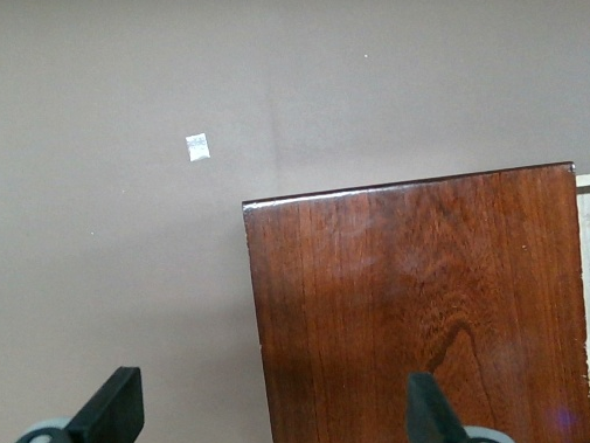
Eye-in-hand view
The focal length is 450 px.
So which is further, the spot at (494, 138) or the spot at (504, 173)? the spot at (494, 138)
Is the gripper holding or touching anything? The gripper doesn't appear to be holding anything, though one finger is over the wooden board and it isn't clear whether they touch.
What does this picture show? A glossy reddish-brown wooden board and a small white tag are seen against a plain greyish-brown surface, with two dark gripper fingers at the bottom edge.
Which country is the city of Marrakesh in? Marrakesh is in Morocco.
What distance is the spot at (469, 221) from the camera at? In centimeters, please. 35.2 centimeters
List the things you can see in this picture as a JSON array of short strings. ["reddish-brown wooden board", "small white tag", "plain greyish-brown surface", "two black gripper fingers", "pale strip at the right edge"]
